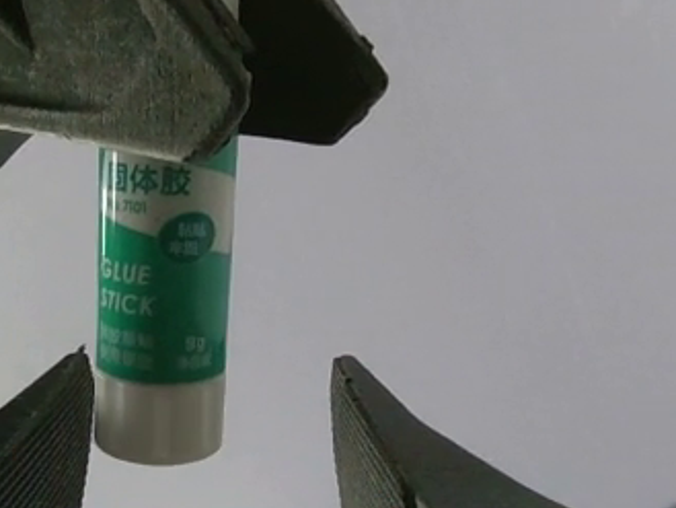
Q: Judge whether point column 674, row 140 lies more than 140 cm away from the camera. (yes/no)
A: no
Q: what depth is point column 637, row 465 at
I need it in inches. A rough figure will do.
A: 29 in
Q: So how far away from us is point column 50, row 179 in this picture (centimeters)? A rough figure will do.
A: 75 cm
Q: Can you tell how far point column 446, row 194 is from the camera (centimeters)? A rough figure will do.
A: 76 cm
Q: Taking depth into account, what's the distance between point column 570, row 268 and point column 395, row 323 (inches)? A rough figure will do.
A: 6 in
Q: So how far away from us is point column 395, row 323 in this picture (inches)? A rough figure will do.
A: 30 in
